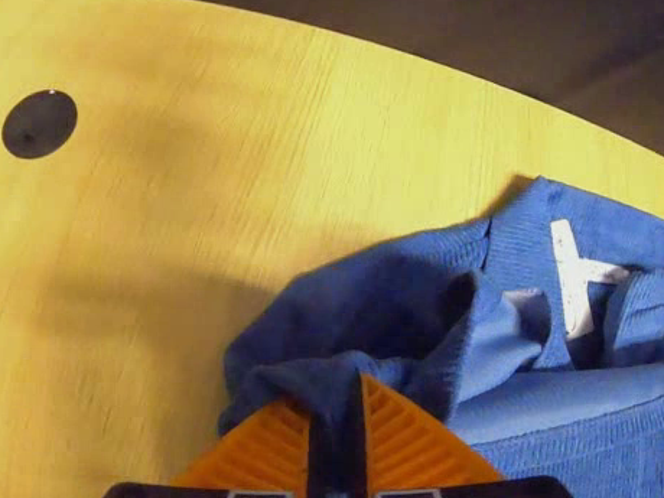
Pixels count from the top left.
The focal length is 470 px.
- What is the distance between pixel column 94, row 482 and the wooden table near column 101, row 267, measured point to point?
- 162 mm
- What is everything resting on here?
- A light wooden tabletop
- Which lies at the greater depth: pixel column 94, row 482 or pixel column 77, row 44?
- pixel column 77, row 44
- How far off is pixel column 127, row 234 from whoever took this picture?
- 269 mm
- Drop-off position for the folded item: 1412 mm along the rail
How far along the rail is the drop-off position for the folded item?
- The drop-off position is 1412 mm along the rail.
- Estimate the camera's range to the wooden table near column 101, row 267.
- 263 mm
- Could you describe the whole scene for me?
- A crumpled blue cloth item, possibly a garment, with a white marking lies on a yellowish wooden surface with a curved edge. Two ribbed orange gripper fingers reach in from the bottom and touch the fabric. There is a dark round spot at the upper left, and the area beyond the table's edge is dark.
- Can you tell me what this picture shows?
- A gripper with ribbed orange fingers is at a bunched-up piece of blue fabric with a white marking, lying on a light wooden surface.
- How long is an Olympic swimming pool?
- An Olympic swimming pool is 50 metres long.
